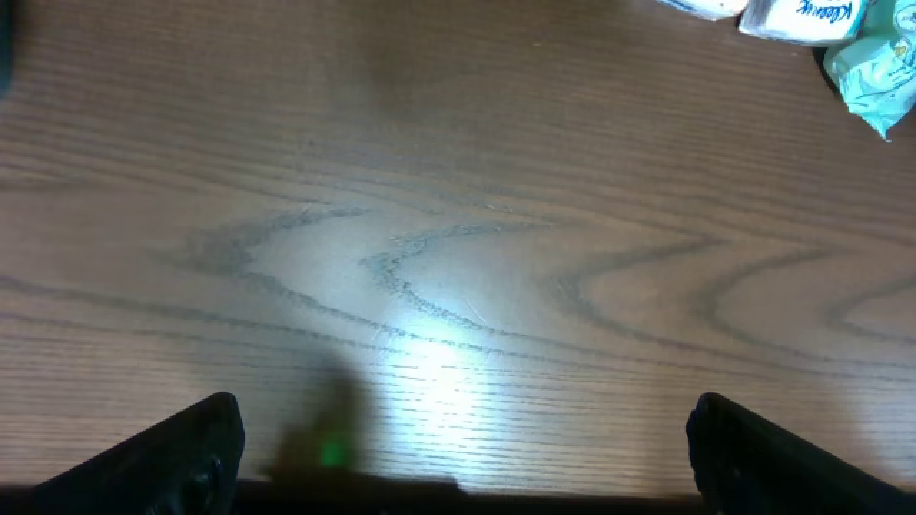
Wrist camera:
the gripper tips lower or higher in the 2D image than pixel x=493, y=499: higher
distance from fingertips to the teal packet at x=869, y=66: 30 centimeters
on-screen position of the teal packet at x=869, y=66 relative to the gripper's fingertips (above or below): above
